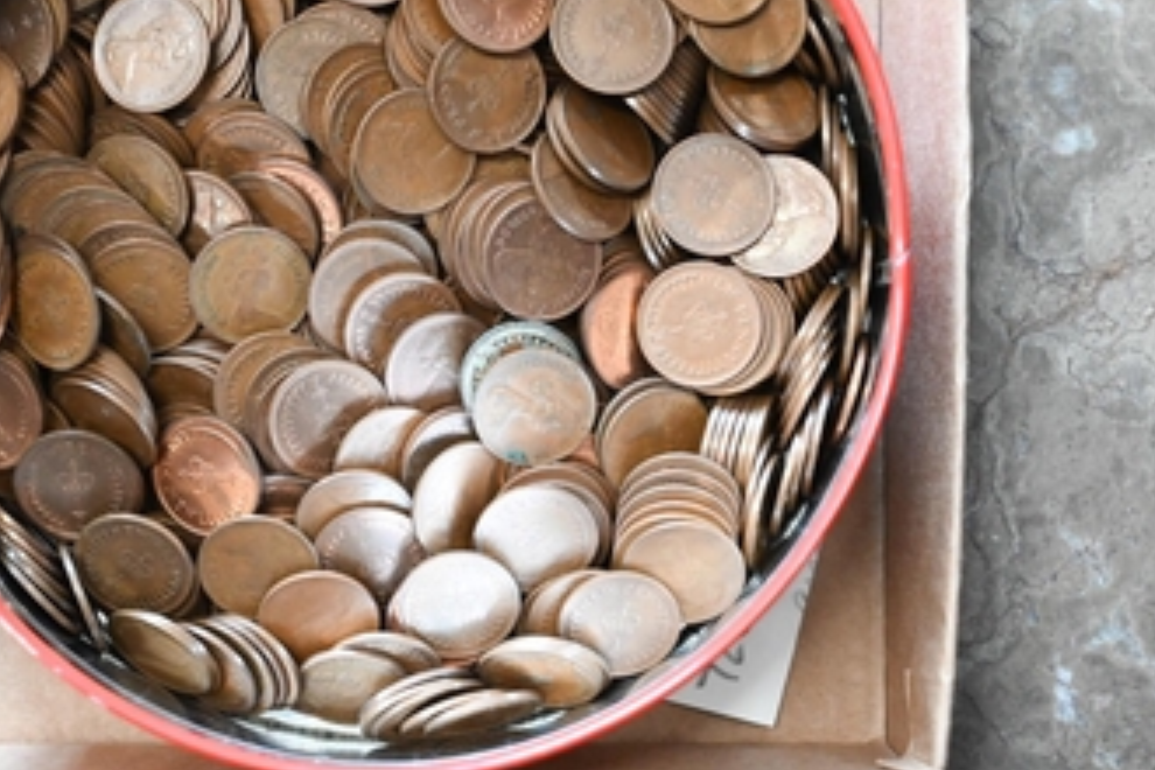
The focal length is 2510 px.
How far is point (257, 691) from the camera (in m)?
0.362
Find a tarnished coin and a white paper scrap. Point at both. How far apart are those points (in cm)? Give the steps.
Tarnished coin: pixel (54, 302), depth ≈ 36.8 cm
White paper scrap: pixel (754, 663), depth ≈ 38.2 cm
Difference across the image ≈ 11.8 cm
Depth difference = 38.2 - 36.8 = 1.4 cm
Distance = sqrt(difference across the image^2 + depth difference^2) = sqrt(11.8^2 + 1.4^2) = 11.9 cm
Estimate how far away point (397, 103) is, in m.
0.374
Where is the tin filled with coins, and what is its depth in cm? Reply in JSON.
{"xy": [383, 250], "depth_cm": 37.7}
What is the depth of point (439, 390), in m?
0.378
